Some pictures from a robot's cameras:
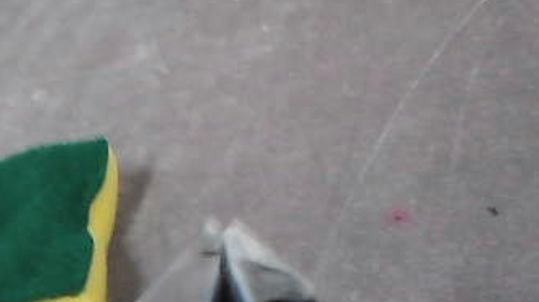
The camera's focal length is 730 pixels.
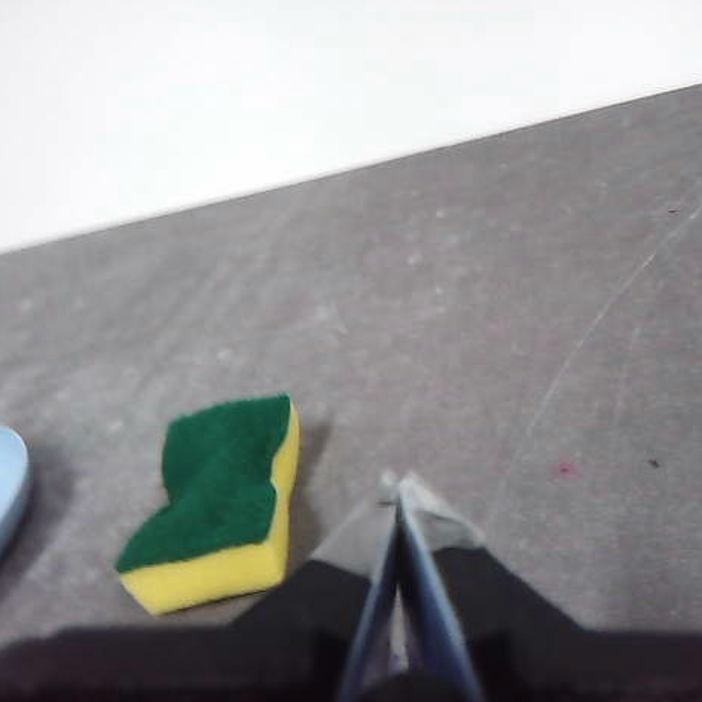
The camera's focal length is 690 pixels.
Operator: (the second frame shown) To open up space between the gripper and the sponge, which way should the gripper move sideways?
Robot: right
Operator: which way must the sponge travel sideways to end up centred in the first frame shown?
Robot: right
